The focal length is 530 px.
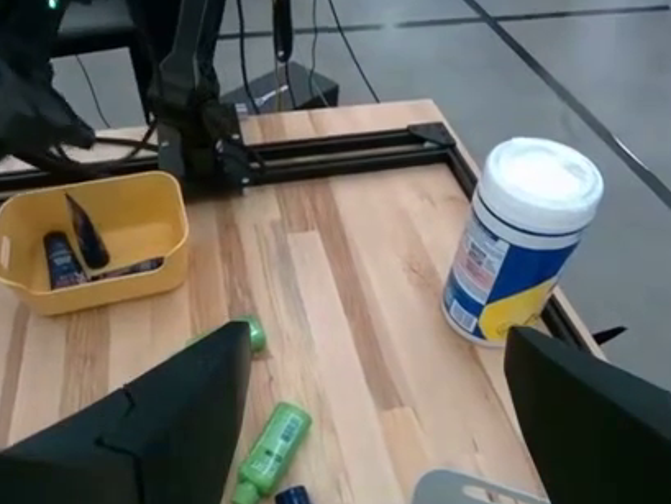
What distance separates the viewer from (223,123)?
70.3 cm

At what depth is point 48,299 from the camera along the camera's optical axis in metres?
0.57

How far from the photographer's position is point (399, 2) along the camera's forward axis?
3.60m

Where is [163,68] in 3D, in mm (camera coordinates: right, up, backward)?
(-211, 225, -655)

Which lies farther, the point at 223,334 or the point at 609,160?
the point at 609,160

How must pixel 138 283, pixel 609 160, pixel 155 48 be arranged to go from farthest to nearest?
pixel 609 160, pixel 155 48, pixel 138 283

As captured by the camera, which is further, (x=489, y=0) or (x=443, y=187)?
(x=489, y=0)

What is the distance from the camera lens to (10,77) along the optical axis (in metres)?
0.43

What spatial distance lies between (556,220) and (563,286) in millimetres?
1629

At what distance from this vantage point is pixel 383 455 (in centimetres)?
51.2

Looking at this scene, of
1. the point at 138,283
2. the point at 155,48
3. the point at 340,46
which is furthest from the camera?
the point at 340,46

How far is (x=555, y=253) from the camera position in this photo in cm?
49.2

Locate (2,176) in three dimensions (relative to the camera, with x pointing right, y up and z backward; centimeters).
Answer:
(-46.3, 10.5, -73.7)

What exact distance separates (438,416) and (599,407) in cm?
49.5

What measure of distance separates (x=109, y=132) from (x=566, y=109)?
255.5 cm

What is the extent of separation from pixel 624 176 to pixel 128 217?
7.751ft

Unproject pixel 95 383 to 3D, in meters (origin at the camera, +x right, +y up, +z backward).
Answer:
(-0.248, -0.136, -0.549)

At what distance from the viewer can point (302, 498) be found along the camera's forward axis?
17.98 inches

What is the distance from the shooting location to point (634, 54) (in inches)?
127.68

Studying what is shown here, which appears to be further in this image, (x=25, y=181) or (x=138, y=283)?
(x=25, y=181)

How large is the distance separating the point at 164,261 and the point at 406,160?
410mm

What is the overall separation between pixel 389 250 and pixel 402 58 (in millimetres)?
2624

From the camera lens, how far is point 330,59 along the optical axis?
298.1 cm
